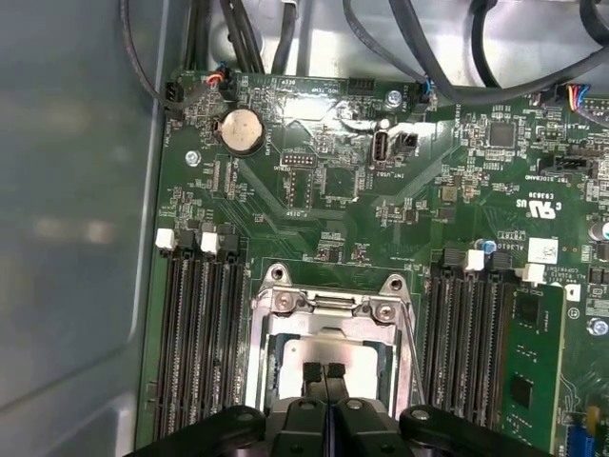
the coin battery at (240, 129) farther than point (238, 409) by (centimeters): 7
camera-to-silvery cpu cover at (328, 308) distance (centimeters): 17
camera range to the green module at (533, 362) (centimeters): 15
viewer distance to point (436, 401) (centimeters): 17
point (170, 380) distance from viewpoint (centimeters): 18
